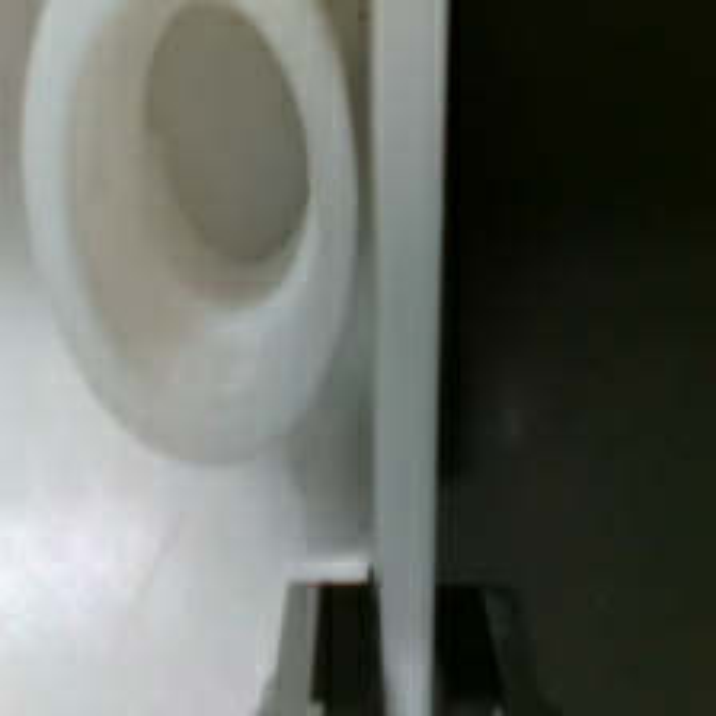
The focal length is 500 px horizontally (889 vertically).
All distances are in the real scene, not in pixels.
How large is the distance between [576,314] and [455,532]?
0.107ft

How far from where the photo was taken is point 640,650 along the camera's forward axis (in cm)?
10.9

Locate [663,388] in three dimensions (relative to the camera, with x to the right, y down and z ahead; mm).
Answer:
(56, 4, 94)

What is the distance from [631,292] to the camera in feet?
0.295

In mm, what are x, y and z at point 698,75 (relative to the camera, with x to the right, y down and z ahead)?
(54, -25, 81)

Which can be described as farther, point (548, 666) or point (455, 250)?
point (548, 666)

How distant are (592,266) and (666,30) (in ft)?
0.077

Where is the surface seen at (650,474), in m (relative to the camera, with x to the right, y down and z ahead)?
(0.056, 0.013, 0.099)

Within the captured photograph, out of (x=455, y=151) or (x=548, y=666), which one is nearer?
(x=455, y=151)

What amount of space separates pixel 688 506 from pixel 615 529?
0.048 ft

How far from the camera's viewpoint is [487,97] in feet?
0.269

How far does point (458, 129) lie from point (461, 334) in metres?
0.020

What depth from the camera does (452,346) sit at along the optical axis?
0.092 meters

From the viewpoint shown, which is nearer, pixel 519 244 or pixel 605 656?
pixel 519 244

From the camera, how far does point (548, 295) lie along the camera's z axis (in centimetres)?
9.0

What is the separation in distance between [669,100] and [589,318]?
2.3cm

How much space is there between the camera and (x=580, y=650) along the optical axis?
10.8 centimetres

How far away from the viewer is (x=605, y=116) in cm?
8.3

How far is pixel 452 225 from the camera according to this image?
8.7 centimetres

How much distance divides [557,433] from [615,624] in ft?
0.101

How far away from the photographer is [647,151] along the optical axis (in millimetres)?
84
